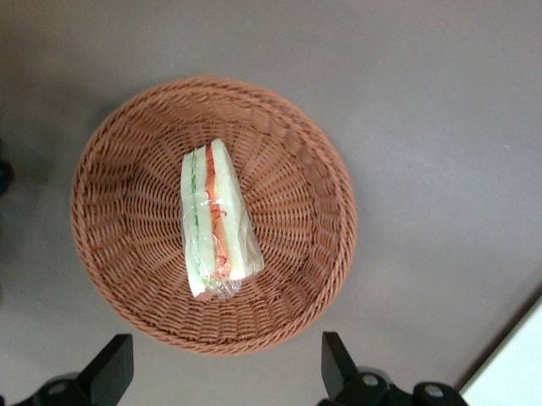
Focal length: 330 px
How far into the scene is the surface at (87, 222), counting from the camera? [centimetres] Round it.
About 34 cm.
Assess if the surface at (147, 181) is at a larger distance from the camera than the surface at (163, 381). Write 1 for yes and 0 for no.
0
What's the range from the camera to the surface at (146, 153)? [centimetres] Round it.
About 36 cm.
Does the surface at (2, 255) sit beyond the 20 cm mark from the camera? Write 1 for yes and 0 for no.
1
Could you tell me how far apart the surface at (2, 255) and the surface at (496, 178) really are? [centimetres] Round it.
About 60 cm.
For this image, determine the depth of the surface at (314, 290). [centimetres] Round it.
About 35 cm.
How far is it from the surface at (163, 381) over to the surface at (146, 153)? [centimetres] Round it.
About 31 cm.
